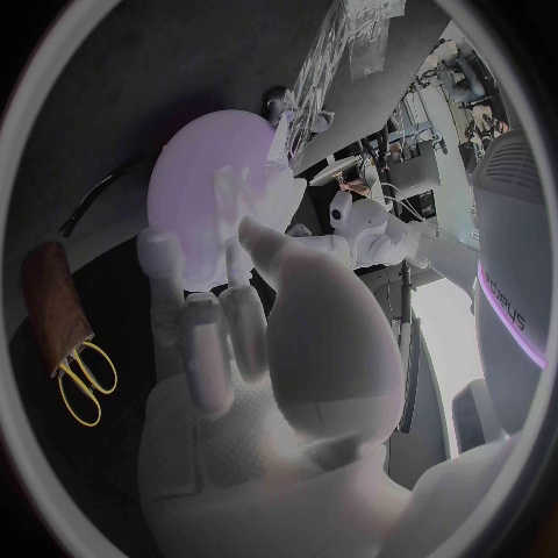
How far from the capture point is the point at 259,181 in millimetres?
127

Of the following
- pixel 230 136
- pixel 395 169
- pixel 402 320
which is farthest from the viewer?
pixel 395 169

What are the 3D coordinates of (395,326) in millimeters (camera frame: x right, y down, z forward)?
(485, 152, 506)

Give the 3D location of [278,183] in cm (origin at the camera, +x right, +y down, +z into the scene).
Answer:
(0.4, -7.3, 13.8)

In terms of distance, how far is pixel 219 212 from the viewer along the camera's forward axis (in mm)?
118

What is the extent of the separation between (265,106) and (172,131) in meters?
0.12

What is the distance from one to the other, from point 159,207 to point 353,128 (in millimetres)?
517

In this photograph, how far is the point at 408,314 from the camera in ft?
1.56

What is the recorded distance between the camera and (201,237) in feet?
0.40

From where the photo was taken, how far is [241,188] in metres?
0.12

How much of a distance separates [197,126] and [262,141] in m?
0.06

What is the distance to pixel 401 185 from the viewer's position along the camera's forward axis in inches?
36.24

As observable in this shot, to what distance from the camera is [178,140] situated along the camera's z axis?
105 millimetres

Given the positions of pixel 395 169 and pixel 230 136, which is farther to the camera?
pixel 395 169

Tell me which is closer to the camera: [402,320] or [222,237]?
[222,237]

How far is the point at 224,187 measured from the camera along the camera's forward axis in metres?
0.11

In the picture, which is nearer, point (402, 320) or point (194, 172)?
point (194, 172)

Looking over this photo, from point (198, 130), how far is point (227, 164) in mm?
42

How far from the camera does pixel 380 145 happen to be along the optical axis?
536 millimetres

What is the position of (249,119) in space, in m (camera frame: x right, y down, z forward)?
(-0.023, -0.116, 0.113)

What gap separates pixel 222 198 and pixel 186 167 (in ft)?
0.13

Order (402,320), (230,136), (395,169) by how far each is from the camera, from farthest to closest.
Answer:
(395,169) > (402,320) > (230,136)

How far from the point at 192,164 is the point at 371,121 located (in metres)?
0.52
